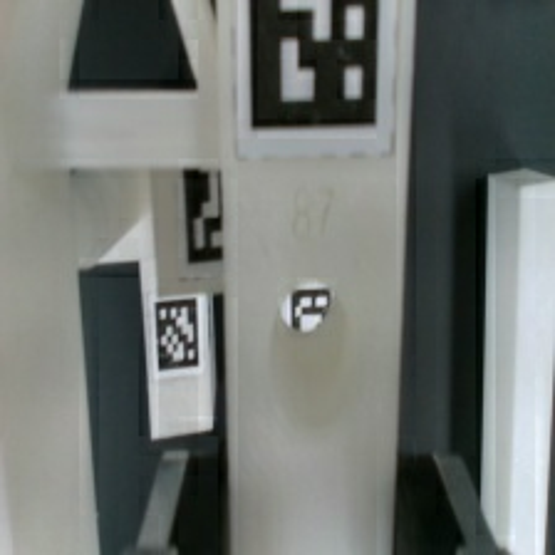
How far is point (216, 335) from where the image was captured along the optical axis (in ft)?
0.726

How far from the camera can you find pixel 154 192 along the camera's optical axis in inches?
4.53

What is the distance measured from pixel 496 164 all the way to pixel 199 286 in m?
0.177

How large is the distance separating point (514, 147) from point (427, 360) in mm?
81

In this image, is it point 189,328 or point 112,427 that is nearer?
point 189,328

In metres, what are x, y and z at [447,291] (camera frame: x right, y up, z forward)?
(0.095, -0.006, 0.224)

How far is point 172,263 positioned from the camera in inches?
4.57

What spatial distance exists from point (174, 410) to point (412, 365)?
135 mm

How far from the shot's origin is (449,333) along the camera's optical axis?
0.746 ft

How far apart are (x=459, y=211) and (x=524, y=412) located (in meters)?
0.067

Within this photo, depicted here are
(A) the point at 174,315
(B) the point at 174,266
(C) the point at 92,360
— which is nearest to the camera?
(B) the point at 174,266

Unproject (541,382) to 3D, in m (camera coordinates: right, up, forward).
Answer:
(0.132, -0.031, 0.200)

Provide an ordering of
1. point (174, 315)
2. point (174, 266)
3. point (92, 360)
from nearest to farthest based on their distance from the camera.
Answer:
point (174, 266), point (174, 315), point (92, 360)

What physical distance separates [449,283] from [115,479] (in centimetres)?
20.5

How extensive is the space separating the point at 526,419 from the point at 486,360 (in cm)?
3.0

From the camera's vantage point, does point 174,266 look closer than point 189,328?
Yes

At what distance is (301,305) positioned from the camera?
0.705 feet

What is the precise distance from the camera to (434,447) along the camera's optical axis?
0.236m

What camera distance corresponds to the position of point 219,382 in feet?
0.734

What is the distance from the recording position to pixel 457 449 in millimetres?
237

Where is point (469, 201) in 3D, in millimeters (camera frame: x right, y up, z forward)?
(104, 22, 218)

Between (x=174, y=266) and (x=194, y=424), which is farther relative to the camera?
(x=194, y=424)

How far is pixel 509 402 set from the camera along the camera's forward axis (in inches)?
8.16
